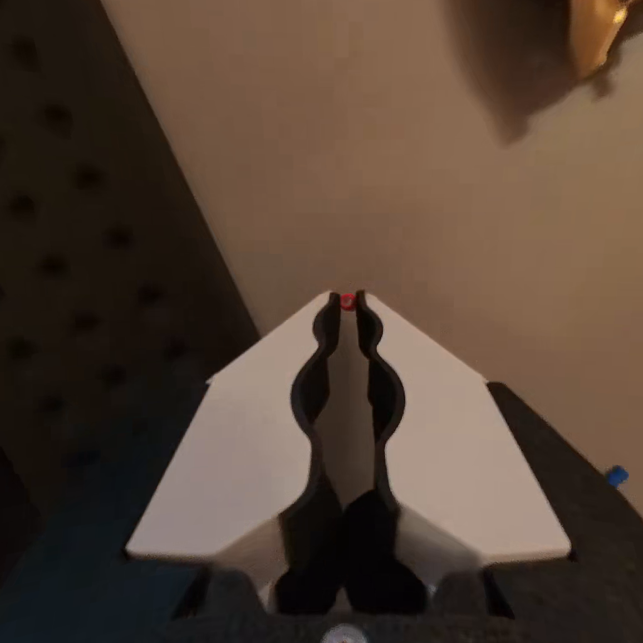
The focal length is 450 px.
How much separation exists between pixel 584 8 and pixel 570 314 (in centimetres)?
9.7

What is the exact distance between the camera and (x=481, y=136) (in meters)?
0.16

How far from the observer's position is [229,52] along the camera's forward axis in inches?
6.64

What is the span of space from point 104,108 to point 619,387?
0.696ft

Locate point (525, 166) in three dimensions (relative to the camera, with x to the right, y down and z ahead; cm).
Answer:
(7.5, -5.6, 16.2)

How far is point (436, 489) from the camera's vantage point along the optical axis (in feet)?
0.23

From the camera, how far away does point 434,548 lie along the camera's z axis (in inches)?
2.52

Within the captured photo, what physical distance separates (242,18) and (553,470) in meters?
0.17

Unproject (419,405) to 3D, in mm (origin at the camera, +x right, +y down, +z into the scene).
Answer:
(20, 17, 88)

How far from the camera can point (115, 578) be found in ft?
0.20

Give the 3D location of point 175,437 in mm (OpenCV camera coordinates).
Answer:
(-26, 22, 84)

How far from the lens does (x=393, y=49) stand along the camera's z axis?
0.16 meters

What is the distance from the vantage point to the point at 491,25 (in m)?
0.16

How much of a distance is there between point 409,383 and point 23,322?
0.455 feet

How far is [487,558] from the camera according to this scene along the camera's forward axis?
60 millimetres

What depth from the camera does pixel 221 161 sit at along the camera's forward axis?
17.4 centimetres
